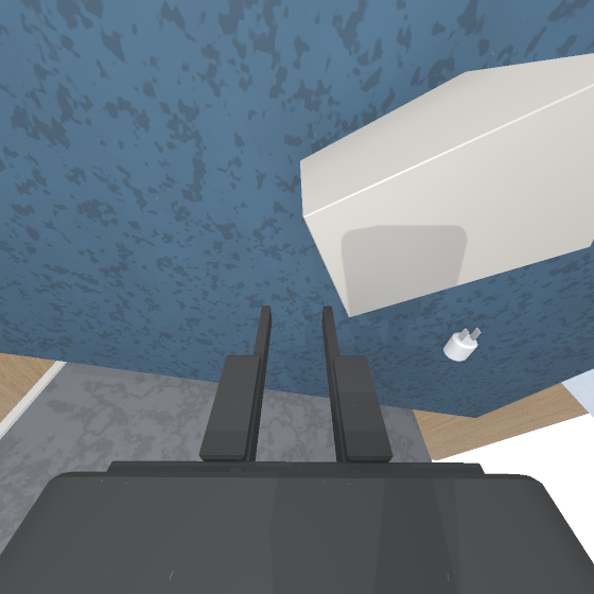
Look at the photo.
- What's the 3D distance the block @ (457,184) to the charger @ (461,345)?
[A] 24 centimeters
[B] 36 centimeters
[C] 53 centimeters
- [A]
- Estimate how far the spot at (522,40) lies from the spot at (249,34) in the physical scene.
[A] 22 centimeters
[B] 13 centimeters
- [B]
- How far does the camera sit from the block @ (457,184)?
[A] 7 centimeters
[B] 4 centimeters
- [A]
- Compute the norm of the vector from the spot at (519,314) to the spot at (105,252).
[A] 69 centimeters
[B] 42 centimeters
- [B]
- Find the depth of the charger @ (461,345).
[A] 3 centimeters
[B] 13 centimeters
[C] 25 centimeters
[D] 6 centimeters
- [C]
